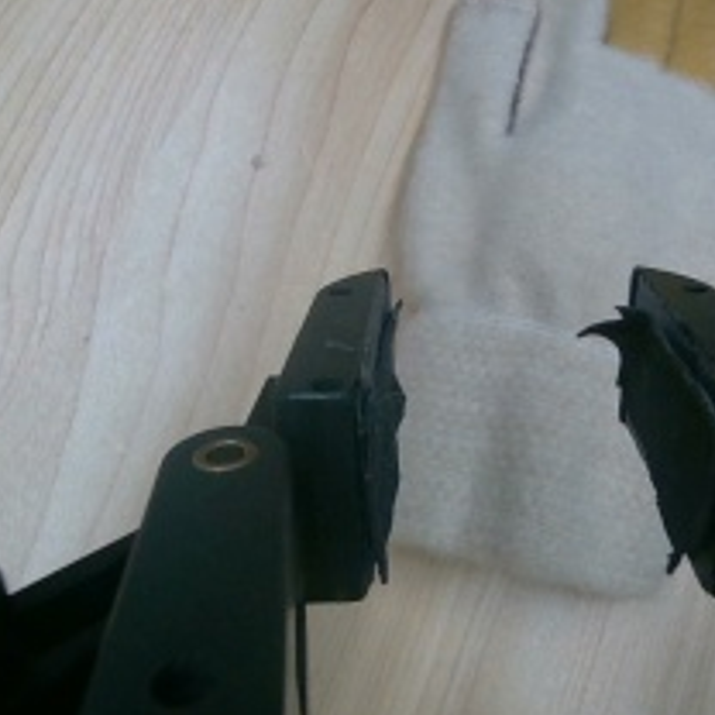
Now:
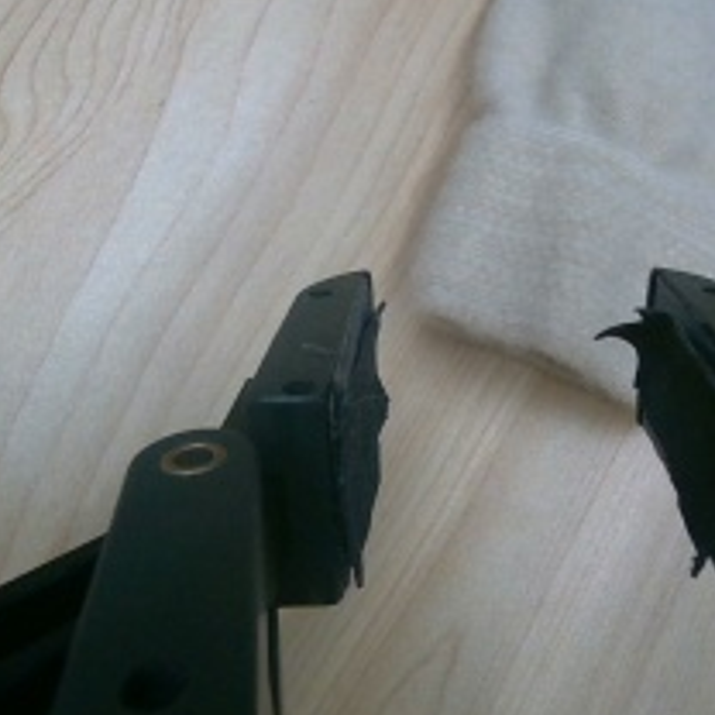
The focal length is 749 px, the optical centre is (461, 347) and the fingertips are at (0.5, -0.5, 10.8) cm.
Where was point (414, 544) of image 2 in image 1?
out of view
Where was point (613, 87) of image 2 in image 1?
[545, 269]
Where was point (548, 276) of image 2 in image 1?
[507, 489]
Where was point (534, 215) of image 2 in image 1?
[484, 420]
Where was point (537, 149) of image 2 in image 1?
[478, 345]
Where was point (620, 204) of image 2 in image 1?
[569, 395]
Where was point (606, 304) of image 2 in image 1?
[568, 511]
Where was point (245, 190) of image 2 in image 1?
[186, 421]
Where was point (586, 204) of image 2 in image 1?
[535, 403]
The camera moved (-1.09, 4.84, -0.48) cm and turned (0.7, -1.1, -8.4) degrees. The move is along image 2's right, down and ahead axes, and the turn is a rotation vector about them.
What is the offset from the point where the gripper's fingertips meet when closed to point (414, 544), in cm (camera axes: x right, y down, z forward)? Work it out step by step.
Match in image 1: out of view, so can't triangulate
Depth by eye ≈ 16.7 cm
Right of the camera = (x - centre x) × depth / focal length = (414 - 461) × 16.7 / 749 = -1.0 cm
Down from the camera = (y - centre y) × depth / focal length = (544 - 347) × 16.7 / 749 = 4.4 cm
From the fingertips = (right, down, depth) - fingertips = (-1.0, 4.4, 16.7) - (0.5, -0.5, 10.8) = (-1.5, 4.9, 5.9) cm
Would closing now pinch that exact spot? no
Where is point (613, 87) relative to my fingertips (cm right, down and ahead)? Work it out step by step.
Match in image 1: (545, 269)
Lens distortion: small
Without the rotation = (545, 269) rotated by (-0.7, 1.1, 8.4) degrees = (569, 292)
Disparity in y = 292 - 87 = 205 px
Pixels from centre = 292 - 347 = -55 px
Depth = (focal length × move down - pixels from centre × move ahead) / disparity = (749 × 4.84 - (-55) × (-0.48)) / 205 = (3625.16 - 26.4) / 205 = 3598.76 / 205 = 17.6 cm
Right of the camera = (x - centre x) × depth / focal length = (613 - 461) × 17.6 / 749 = 3.6 cm
Down from the camera = (y - centre y) × depth / focal length = (87 - 347) × 17.6 / 749 = -6.1 cm
From the fingertips = (right, down, depth) - fingertips = (3.6, -6.1, 17.6) - (0.5, -0.5, 10.8) = (3.1, -5.6, 6.8) cm
Would closing now pinch that exact spot? no
